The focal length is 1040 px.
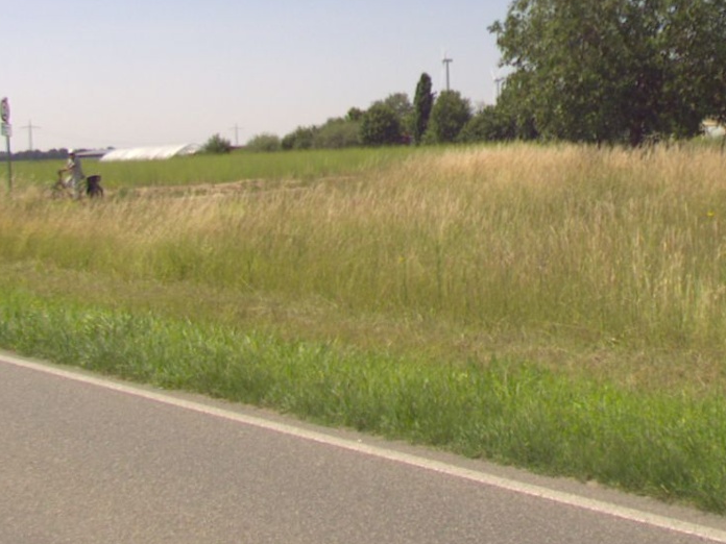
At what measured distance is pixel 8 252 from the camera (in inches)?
753

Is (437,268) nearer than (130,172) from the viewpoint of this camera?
Yes

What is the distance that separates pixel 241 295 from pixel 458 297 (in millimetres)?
2999

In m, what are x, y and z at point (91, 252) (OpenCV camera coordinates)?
(-4.22, -0.33, 17.11)

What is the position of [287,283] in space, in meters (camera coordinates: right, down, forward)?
(-0.87, 0.12, 12.74)

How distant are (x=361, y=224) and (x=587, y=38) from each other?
1822 centimetres

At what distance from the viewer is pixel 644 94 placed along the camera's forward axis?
2972 centimetres

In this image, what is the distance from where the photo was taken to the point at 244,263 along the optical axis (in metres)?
13.7

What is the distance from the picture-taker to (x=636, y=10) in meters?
29.2

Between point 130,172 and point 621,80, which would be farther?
point 130,172

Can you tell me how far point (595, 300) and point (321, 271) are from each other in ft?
13.3

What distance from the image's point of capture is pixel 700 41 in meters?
28.2

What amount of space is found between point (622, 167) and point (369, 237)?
32.2 ft

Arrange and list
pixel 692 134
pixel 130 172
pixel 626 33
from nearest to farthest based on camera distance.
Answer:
pixel 692 134
pixel 626 33
pixel 130 172

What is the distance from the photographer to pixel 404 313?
36.4ft

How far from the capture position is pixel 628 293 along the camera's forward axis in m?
10.2

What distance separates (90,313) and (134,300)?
2684mm

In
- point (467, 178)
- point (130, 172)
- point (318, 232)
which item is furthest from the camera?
point (130, 172)

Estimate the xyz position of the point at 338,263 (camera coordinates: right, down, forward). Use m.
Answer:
(-0.28, -0.13, 13.55)

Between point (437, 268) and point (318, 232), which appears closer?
point (437, 268)

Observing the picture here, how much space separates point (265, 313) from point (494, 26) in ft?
83.1

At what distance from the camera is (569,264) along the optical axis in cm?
1046

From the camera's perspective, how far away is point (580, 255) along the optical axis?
11.4m
